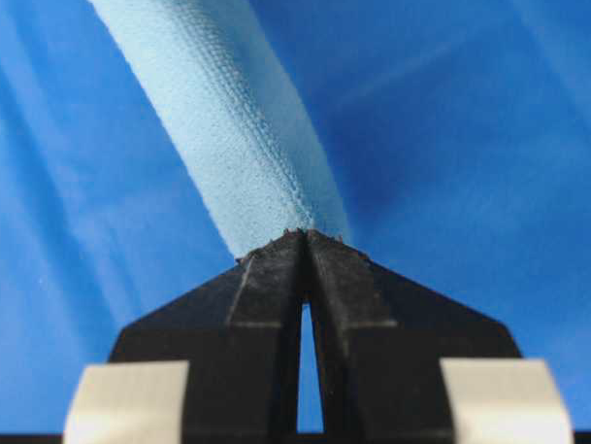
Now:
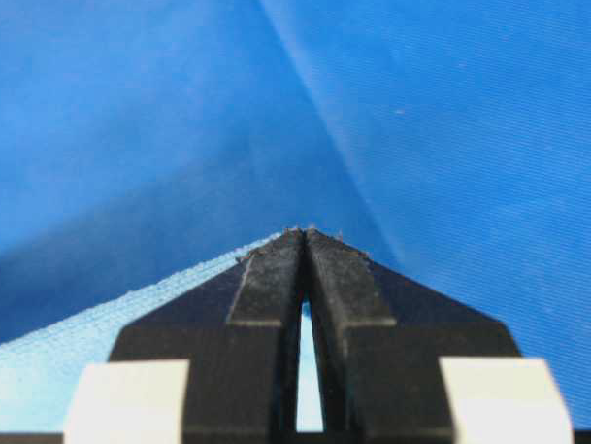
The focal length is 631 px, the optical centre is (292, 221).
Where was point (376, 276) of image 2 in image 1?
on the gripper
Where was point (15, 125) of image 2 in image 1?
out of view
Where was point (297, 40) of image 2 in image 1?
out of view
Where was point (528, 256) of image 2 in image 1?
out of view
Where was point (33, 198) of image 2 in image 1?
out of view
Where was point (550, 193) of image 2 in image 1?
out of view
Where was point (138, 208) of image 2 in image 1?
out of view
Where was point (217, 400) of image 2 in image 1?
on the gripper
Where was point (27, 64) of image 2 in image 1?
out of view
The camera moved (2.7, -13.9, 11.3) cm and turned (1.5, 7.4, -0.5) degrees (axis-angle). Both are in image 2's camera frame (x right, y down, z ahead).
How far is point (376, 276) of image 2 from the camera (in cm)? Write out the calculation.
Same point in image 1: it moves with the camera, so can't triangulate
Depth by eye ≈ 10.8 cm
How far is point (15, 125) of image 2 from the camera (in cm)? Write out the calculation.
Same point in image 1: out of view, so can't triangulate
Depth by eye ≈ 25.9 cm
